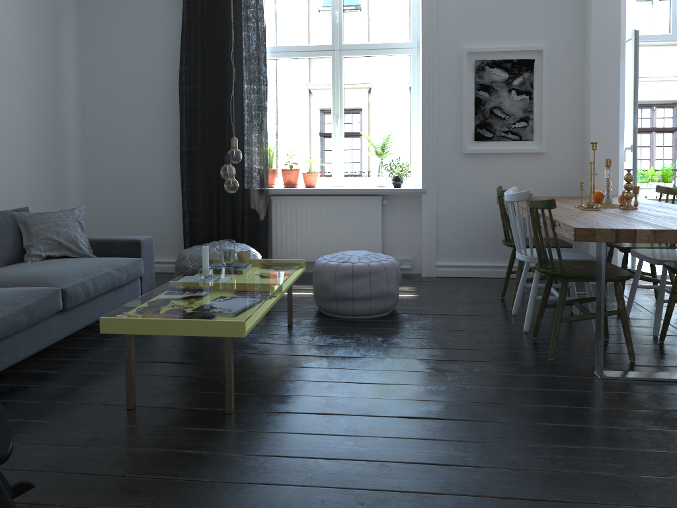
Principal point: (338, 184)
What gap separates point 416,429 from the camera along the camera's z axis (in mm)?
2214

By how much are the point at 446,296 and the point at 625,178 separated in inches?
59.6

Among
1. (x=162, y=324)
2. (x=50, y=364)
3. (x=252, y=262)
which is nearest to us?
(x=162, y=324)

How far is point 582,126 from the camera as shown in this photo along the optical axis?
193 inches

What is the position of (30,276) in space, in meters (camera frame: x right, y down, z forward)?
(-1.73, 0.51, 3.27)

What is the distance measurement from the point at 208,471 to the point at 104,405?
776 mm

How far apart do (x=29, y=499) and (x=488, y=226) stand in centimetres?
398

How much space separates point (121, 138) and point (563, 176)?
12.9 feet

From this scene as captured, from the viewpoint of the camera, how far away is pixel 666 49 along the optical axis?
12.6 meters

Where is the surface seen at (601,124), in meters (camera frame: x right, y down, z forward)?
(2.11, -0.49, 4.68)

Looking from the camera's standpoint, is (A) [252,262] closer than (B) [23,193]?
No

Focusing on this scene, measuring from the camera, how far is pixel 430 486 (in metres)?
1.83

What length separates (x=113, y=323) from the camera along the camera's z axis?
7.67ft

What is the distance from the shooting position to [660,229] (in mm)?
2556

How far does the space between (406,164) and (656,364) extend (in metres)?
2.78

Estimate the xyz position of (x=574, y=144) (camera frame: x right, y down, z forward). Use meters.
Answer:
(1.99, -0.34, 4.90)

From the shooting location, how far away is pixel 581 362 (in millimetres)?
2926

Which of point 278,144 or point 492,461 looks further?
point 278,144

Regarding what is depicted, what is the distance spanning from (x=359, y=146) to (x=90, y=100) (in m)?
2.54

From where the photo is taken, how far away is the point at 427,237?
16.6 feet

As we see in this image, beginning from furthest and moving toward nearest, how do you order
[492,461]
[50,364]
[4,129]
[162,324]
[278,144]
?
[278,144]
[4,129]
[50,364]
[162,324]
[492,461]

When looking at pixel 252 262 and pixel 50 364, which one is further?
pixel 252 262

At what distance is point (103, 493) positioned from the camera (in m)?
1.81
